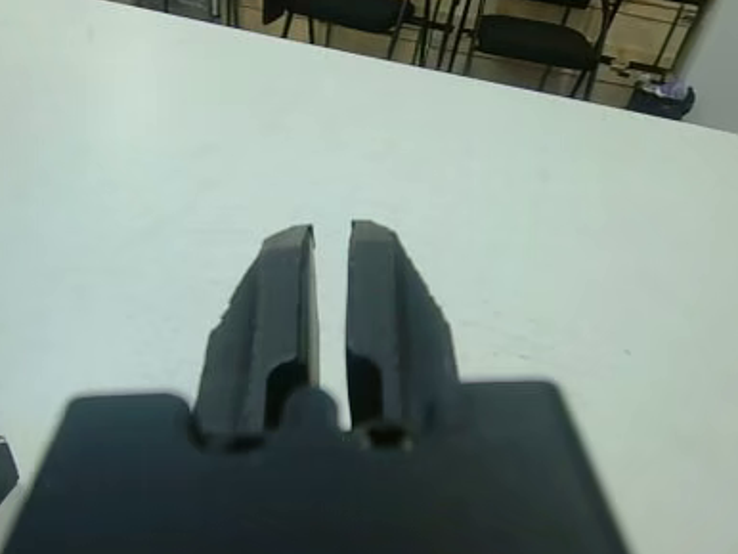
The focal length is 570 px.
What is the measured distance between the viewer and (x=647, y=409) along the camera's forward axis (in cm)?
25.6

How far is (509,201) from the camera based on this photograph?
39.8 centimetres

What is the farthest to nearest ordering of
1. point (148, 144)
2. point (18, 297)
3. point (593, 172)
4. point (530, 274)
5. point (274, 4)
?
point (274, 4) > point (593, 172) > point (148, 144) > point (530, 274) > point (18, 297)

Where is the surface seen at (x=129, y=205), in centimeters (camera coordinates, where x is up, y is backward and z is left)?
(4.1, -31.7, 13.8)

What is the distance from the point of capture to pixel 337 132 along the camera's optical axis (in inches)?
17.87

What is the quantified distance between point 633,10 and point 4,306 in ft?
9.08

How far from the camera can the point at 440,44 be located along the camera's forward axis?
2616 millimetres

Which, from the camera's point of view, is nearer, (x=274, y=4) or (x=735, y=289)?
(x=735, y=289)

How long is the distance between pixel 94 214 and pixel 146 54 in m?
0.31

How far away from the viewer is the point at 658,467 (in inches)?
9.09

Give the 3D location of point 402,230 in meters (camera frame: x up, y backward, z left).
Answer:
(0.028, -0.345, -0.020)

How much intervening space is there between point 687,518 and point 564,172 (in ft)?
0.96

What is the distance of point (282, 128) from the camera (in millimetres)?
441

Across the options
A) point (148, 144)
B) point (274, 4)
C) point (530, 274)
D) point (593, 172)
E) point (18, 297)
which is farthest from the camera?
point (274, 4)

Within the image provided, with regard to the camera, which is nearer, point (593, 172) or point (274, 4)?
point (593, 172)

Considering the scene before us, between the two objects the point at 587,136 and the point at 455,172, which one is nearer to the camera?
the point at 455,172

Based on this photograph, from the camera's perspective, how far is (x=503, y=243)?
0.35 meters

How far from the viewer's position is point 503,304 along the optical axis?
0.986 ft

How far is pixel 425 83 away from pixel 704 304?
0.36m

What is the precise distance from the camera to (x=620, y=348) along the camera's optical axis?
288 mm

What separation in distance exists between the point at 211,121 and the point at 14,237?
195mm

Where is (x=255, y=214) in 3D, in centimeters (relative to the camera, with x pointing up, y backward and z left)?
(3.7, -33.1, 6.7)

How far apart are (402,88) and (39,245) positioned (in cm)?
39.0
